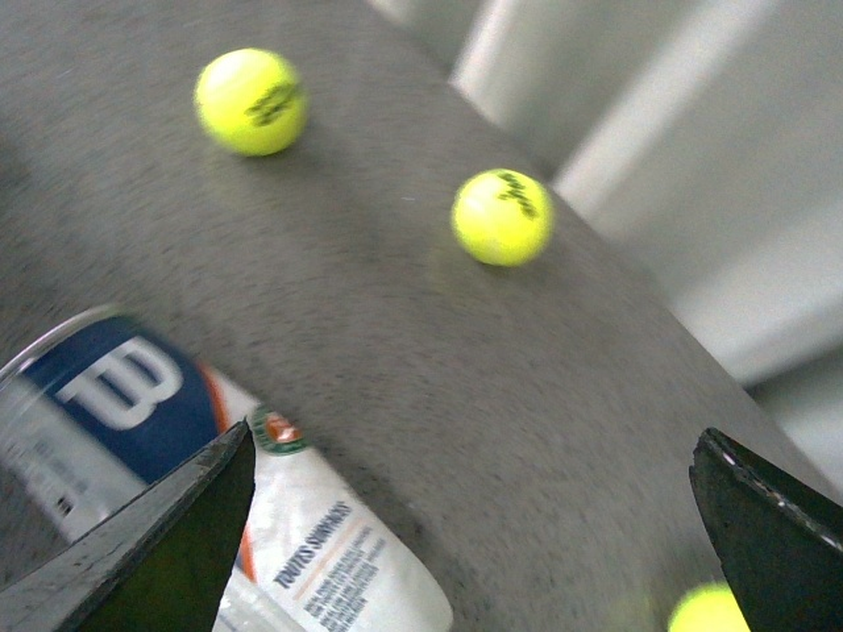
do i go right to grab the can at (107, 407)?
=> No.
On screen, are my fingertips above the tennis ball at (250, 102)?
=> No.
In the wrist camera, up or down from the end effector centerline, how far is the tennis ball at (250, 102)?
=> Up 2.5 cm.
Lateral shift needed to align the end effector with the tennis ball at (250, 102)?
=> Left 11.8 cm.
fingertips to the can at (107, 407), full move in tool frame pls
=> Left 13.6 cm, down 6.6 cm, forward 8.9 cm.
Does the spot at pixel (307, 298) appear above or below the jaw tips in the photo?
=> Above.
